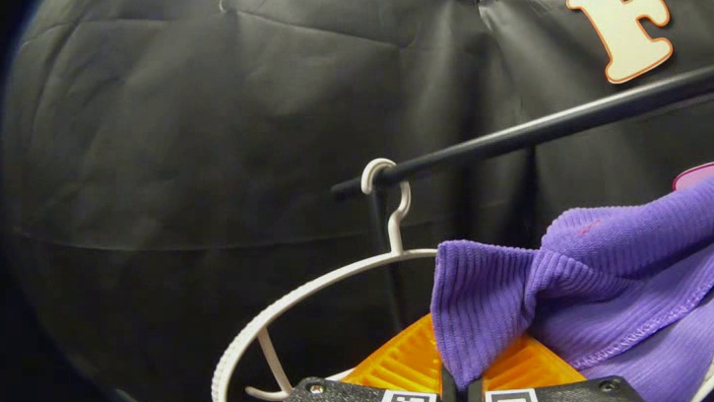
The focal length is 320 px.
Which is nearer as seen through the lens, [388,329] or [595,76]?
[388,329]

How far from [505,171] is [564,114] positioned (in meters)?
0.450

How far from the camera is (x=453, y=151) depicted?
0.630ft

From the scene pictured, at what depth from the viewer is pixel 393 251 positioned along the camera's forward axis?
0.228 m

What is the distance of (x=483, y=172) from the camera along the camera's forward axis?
1.722 ft

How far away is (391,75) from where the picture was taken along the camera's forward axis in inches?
19.61

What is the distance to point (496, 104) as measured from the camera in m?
0.607

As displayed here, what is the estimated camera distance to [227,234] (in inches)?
13.20

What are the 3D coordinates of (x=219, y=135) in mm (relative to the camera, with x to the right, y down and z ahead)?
(-175, -81, 356)

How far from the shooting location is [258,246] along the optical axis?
1.134 feet

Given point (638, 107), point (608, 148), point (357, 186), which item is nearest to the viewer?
point (638, 107)

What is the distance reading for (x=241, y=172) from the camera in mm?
358

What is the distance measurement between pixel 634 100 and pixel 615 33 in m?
0.573

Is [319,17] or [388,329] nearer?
[388,329]

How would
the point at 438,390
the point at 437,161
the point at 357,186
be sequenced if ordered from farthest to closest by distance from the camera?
the point at 357,186 > the point at 437,161 > the point at 438,390

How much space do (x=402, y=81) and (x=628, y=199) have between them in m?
0.505

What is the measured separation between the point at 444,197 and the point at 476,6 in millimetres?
729

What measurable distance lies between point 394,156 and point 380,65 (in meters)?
0.191

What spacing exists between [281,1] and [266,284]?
49.3 centimetres

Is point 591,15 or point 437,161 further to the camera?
point 591,15

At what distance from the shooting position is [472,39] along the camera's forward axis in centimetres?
64.7

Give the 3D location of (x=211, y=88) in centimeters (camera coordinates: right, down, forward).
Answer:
(-20.5, -15.2, 36.3)

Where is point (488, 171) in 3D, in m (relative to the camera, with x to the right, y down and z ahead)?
(0.238, -0.058, 0.531)
